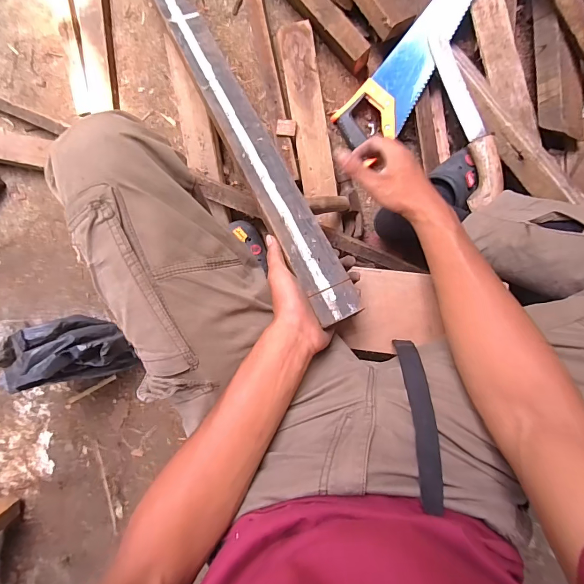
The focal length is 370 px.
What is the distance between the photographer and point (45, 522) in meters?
0.952

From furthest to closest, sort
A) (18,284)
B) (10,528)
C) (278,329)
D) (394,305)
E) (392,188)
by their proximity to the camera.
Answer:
(10,528) > (18,284) > (394,305) > (392,188) > (278,329)

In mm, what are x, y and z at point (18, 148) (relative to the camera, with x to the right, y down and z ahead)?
(-551, -291, 730)

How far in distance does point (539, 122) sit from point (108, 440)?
1.114m

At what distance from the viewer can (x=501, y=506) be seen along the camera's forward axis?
337 millimetres

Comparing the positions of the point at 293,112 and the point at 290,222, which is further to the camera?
the point at 293,112

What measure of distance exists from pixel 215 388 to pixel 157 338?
0.257 feet

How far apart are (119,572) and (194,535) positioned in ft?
0.192

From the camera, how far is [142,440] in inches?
34.51

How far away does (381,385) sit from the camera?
399mm

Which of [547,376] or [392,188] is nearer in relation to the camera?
[547,376]

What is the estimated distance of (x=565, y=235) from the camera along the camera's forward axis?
0.431 meters

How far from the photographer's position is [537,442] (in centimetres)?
29.2

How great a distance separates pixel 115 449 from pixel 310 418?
71.4cm

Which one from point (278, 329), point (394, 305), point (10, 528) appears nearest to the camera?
point (278, 329)

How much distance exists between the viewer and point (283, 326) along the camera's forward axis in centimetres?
38.8

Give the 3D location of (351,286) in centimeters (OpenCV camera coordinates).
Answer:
(6.8, -0.8, 42.0)

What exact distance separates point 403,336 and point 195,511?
30.9cm

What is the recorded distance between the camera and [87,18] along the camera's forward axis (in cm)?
69.3

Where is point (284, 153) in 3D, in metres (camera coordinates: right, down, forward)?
(-0.014, -0.263, 0.680)

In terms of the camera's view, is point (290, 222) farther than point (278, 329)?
Yes

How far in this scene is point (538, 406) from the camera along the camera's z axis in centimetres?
30.9

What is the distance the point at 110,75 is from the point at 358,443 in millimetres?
811
